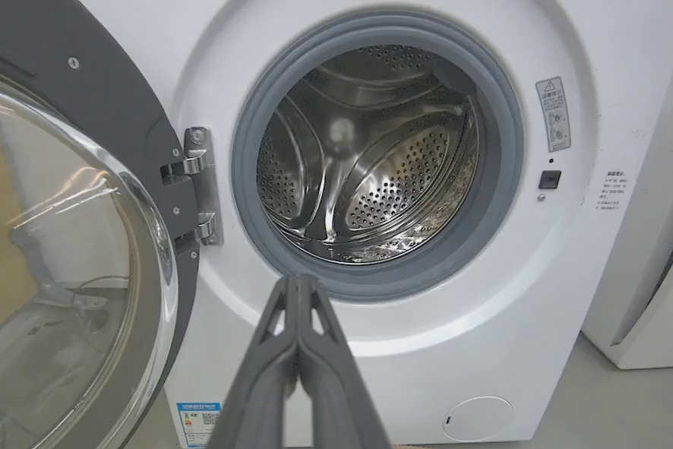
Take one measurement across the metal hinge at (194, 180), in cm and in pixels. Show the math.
True size ≈ 12.5 cm
Edges: (188, 128), (201, 241)
Size in pixels = sqrt((201 - 188)^2 + (241 - 128)^2) = 114 px
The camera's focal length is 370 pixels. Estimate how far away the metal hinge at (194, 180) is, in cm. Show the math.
Distance from the camera = focal length * true size / size in pixels = 370 * 12.5 / 114 = 40.6 cm
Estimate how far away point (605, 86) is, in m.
0.37
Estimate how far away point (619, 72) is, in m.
0.36
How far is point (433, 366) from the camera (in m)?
0.54
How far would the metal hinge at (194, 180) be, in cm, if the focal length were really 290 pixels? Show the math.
Distance from the camera = focal length * true size / size in pixels = 290 * 12.5 / 114 = 31.8 cm
